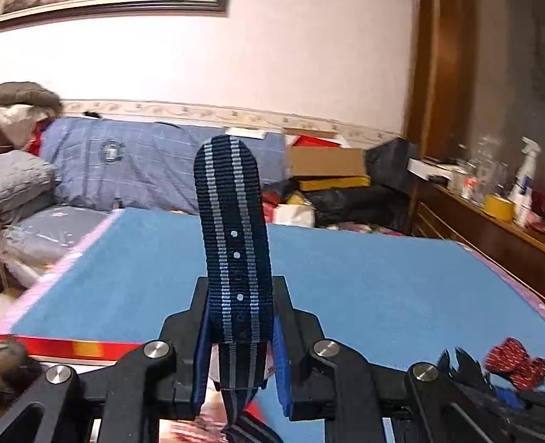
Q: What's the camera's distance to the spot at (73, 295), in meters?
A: ~0.363 m
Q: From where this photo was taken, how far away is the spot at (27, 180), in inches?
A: ~51.0 in
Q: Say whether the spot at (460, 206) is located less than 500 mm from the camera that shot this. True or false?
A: false
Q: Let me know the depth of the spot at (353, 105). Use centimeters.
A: ~187.7 cm
